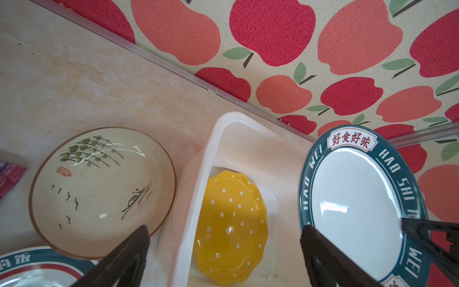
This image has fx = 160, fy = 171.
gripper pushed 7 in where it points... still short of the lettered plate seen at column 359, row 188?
No
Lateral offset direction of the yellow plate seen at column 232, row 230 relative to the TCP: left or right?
Right
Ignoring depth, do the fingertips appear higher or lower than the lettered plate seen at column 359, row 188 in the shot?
Lower
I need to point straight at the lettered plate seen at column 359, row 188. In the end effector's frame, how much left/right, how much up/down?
Right by 6.6 in, down by 2.2 in
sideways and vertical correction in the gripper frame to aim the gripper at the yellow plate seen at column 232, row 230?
Right by 0.4 in, down by 7.6 in
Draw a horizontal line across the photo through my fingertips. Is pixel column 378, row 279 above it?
No
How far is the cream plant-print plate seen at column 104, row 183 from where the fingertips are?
9.9 in
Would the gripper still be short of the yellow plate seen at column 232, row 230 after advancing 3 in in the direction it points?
Yes
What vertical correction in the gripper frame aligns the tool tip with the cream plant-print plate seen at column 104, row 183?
Down by 3.3 in
